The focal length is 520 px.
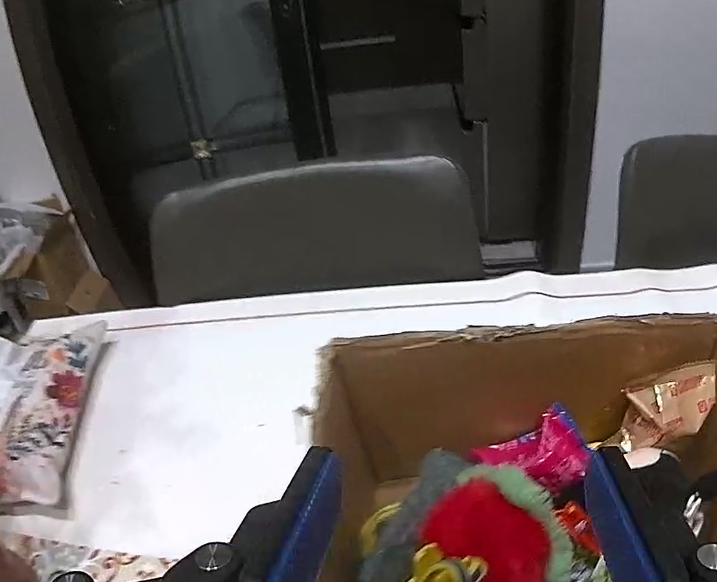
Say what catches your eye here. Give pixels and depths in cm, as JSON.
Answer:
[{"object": "gold foil packet", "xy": [672, 406], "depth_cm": 24.7}, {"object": "pink crinkly packet", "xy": [546, 449], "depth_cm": 27.8}]

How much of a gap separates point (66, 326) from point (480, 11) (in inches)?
50.01

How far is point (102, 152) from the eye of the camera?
149.8 centimetres

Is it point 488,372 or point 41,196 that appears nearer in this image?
point 488,372

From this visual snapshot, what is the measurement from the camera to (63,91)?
1.323 m

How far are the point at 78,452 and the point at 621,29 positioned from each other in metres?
1.327

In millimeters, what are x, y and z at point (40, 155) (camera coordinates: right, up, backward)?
(-1010, 425, -1363)

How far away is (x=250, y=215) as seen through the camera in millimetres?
561

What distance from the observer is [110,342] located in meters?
0.560

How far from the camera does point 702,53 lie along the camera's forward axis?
1.014m

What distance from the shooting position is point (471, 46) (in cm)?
134.4

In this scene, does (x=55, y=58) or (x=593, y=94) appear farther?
(x=55, y=58)

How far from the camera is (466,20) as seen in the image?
130.0cm

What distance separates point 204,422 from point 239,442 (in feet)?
0.152

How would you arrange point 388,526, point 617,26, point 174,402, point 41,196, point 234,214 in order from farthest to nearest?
1. point 41,196
2. point 617,26
3. point 234,214
4. point 174,402
5. point 388,526

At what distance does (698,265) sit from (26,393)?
2.461 ft

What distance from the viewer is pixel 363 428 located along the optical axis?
1.034 ft

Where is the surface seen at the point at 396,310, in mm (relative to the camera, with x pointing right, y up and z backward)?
(37, -20, -515)
